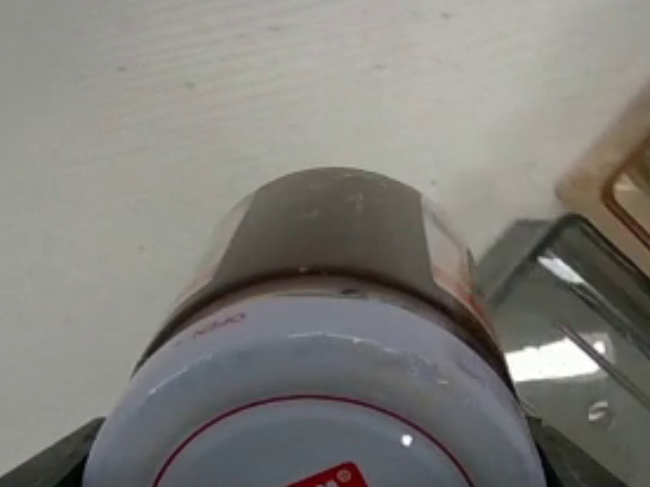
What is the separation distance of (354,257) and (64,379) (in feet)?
0.763

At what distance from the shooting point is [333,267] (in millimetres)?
128

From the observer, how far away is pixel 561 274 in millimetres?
342

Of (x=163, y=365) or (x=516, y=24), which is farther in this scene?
(x=516, y=24)

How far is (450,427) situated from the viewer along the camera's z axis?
0.107m

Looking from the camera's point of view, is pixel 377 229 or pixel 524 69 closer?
pixel 377 229

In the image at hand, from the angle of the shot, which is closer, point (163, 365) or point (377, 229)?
point (163, 365)

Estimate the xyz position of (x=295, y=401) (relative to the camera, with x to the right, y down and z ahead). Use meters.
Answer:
(-0.003, 0.018, 0.106)

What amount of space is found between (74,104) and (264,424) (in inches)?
9.83

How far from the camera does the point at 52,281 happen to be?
337mm

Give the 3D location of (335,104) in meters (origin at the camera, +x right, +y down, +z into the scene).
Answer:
(0.004, -0.049, 0.337)

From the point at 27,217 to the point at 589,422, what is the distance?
0.730 ft

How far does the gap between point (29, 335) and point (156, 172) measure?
75 millimetres

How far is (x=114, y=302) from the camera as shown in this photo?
338 millimetres

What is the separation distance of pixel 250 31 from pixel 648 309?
0.579 feet

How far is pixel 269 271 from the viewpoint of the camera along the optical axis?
0.422 feet

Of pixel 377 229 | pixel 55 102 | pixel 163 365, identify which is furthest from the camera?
pixel 55 102

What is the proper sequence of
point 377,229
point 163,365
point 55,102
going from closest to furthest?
point 163,365, point 377,229, point 55,102

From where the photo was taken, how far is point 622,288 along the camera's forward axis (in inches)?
13.35

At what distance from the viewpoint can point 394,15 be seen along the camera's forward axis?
13.22 inches

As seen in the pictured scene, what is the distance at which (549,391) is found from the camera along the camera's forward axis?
346 millimetres

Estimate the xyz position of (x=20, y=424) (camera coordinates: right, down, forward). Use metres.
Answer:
(-0.112, 0.067, 0.339)
